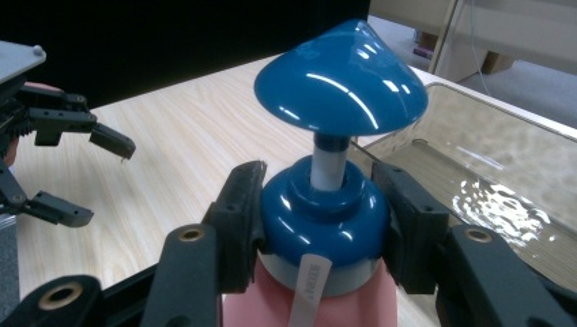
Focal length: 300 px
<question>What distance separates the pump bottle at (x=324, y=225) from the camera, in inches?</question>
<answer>~2.6 in.</answer>
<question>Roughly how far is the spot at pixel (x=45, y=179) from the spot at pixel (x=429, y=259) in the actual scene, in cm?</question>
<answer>~39.6 cm.</answer>
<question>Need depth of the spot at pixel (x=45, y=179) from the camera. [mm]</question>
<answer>~325 mm.</answer>
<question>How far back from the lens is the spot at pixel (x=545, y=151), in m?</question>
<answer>~0.262 m.</answer>
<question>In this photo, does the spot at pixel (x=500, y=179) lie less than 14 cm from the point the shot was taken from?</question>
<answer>Nope.</answer>
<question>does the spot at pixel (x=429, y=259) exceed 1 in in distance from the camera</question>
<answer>Yep.</answer>
